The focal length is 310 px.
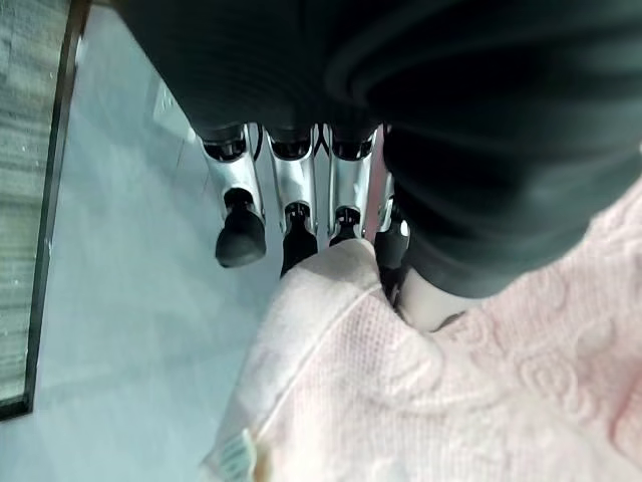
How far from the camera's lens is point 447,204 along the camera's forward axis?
0.06 m

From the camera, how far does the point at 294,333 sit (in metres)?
0.13

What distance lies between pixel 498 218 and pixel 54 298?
91.6cm

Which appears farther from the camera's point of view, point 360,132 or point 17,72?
point 17,72

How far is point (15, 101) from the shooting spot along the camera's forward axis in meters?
0.57

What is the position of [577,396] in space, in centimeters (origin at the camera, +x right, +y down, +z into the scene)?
(13.7, 7.5, 17.3)

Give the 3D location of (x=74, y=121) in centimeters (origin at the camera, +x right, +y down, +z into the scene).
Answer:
(-49.2, -26.9, 61.0)

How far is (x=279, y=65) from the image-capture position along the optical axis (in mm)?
75

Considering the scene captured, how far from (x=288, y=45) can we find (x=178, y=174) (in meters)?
0.42

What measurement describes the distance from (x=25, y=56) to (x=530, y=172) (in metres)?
0.83

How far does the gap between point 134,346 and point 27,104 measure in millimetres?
510

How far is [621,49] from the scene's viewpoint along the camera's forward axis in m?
0.04

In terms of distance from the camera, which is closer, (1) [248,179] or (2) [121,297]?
(1) [248,179]

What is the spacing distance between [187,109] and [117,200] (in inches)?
20.87

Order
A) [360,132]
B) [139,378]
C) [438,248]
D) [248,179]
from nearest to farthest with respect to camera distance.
[438,248] < [360,132] < [248,179] < [139,378]

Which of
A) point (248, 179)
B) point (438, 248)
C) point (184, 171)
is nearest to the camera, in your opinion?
point (438, 248)

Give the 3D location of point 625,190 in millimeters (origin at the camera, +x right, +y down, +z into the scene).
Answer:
(57, -13, 60)

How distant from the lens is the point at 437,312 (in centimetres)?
11.3

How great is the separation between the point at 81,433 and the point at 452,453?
0.81 m

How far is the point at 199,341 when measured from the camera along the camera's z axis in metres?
0.43

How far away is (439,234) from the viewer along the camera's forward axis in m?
0.07

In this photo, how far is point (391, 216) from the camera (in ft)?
0.47

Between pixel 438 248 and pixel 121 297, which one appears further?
pixel 121 297
